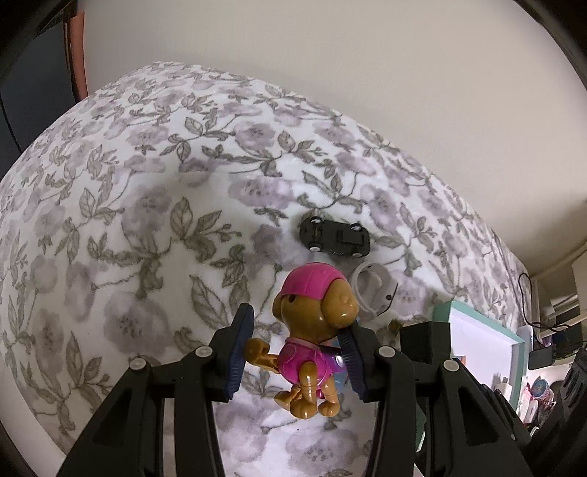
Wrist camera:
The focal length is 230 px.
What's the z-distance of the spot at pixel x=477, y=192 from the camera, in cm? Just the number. 35.0
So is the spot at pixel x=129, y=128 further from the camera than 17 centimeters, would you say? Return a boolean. true
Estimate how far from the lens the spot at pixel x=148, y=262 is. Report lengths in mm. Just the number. 182
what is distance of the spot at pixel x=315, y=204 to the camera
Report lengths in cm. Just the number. 25.4
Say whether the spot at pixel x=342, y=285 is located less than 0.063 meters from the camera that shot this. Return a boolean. false
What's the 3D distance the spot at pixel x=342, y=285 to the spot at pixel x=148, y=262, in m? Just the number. 0.180
